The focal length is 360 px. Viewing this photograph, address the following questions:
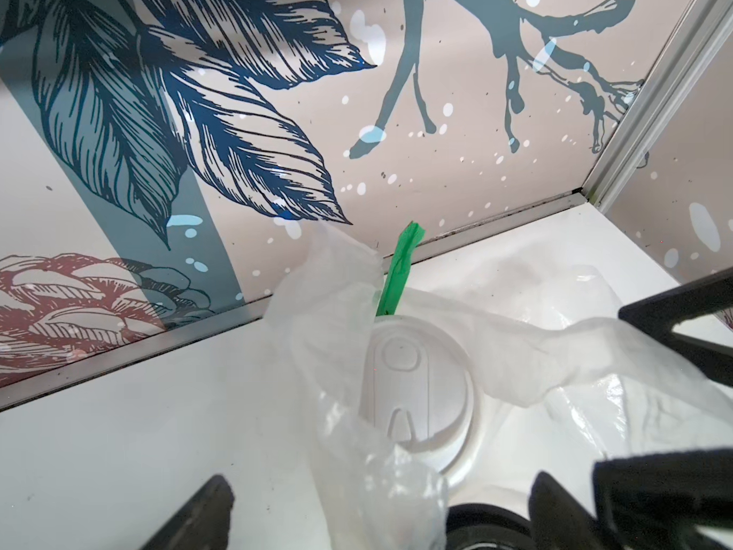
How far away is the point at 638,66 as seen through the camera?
1.466ft

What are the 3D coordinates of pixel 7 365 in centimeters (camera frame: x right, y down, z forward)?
(-34.6, 8.2, 35.7)

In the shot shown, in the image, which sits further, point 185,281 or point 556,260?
point 556,260

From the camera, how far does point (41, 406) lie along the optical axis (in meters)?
0.34

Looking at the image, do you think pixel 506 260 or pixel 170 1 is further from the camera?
pixel 506 260

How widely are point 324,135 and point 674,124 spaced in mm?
475

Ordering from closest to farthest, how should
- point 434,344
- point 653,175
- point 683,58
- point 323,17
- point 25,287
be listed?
point 434,344 < point 323,17 < point 25,287 < point 683,58 < point 653,175

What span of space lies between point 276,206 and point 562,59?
13.64 inches

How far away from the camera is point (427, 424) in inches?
6.37

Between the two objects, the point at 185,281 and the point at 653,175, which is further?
the point at 653,175

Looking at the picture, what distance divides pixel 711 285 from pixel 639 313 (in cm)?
2.1

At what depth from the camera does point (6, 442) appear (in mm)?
316

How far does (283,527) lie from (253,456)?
6.0cm

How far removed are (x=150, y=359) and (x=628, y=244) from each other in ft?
2.01

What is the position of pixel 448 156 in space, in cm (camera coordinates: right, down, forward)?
(9.7, -13.1, 42.8)

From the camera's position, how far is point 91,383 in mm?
350

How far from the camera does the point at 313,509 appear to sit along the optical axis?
0.29 m

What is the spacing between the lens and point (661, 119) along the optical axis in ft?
1.58

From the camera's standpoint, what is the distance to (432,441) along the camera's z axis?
0.16 m

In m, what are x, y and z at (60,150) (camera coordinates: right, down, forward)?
(-0.216, -0.082, 0.264)

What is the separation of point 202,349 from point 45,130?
210 mm

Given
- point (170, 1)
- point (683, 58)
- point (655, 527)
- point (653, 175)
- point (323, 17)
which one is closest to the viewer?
point (655, 527)

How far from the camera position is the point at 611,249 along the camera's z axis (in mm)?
491
